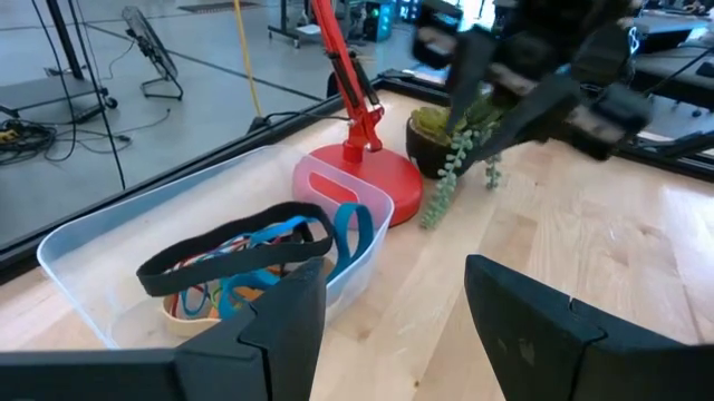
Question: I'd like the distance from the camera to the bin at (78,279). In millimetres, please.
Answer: That's 286 mm.

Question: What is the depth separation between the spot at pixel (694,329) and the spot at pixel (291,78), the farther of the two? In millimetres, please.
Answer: By about 3059 mm.

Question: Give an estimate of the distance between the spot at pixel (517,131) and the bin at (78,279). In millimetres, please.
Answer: 358 mm or so.

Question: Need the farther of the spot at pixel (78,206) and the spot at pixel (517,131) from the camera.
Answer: That's the spot at pixel (78,206).

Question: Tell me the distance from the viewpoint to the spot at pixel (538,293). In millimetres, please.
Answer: Estimated at 76 mm.

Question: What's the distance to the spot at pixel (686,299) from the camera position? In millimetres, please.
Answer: 343 mm.

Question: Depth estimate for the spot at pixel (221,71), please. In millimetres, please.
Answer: The spot at pixel (221,71) sits about 3312 mm away.

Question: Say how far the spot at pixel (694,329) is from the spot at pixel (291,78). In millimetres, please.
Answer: About 3448 mm.

